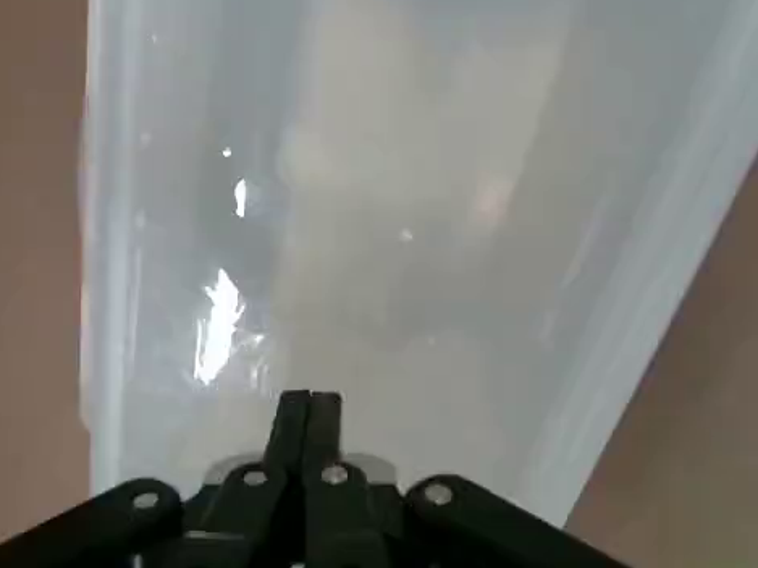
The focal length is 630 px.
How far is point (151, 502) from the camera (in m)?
0.10
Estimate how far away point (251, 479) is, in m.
0.11
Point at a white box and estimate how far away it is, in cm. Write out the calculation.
Position in the image: (429, 180)
Edge pixels: (82, 145), (746, 171)
Apparent size = √((746 - 82)² + (171 - 145)²) = 665 px
Actual size ≈ 29.1 cm
Distance from the camera = focal length × actual size / apparent size = 630 × 29.1 / 665 = 27.6 cm
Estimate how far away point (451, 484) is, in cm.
10.2
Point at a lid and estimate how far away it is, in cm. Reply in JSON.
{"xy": [396, 50], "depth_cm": 24.0}
